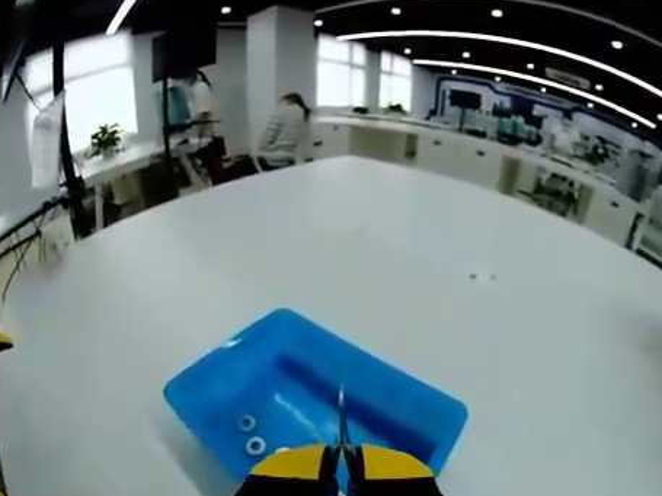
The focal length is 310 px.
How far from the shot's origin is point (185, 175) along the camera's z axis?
6.895 ft

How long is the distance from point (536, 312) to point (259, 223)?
46.1 cm

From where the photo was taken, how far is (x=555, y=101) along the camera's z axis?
3970 millimetres

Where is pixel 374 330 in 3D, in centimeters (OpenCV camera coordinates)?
(4.4, 8.2, 29.8)

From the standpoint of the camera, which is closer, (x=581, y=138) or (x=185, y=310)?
(x=185, y=310)

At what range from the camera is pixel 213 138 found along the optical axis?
2.15m

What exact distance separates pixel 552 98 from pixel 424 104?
8.765ft

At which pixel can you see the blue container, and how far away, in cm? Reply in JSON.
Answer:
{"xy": [309, 396], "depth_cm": 22.3}

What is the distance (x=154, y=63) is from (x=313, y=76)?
2.96 m

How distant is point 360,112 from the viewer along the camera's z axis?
566.8cm

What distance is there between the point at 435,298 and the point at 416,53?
6857 mm

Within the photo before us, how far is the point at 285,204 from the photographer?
2.073ft

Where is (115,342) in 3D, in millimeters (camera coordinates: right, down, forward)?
(-239, 93, 268)

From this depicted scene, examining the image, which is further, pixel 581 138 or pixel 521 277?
pixel 581 138

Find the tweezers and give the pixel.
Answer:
[342, 421]

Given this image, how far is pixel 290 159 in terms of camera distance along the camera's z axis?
2.16 meters

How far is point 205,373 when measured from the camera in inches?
7.63

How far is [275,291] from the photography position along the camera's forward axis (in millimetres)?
356

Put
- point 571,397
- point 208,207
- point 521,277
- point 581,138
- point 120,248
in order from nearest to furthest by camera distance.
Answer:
point 571,397 → point 521,277 → point 120,248 → point 208,207 → point 581,138
